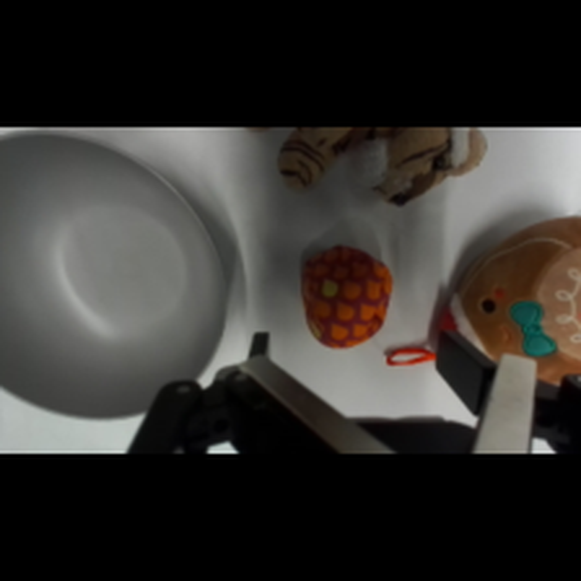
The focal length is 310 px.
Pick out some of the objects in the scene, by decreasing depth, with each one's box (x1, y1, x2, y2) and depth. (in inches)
- gray bowl: [0, 132, 226, 418]; 9.7 in
- orange patterned beanbag: [303, 246, 392, 350]; 7.6 in
- brown gingerbread plush toy: [444, 218, 581, 384]; 7.5 in
- striped tiger plush toy: [280, 127, 488, 205]; 6.9 in

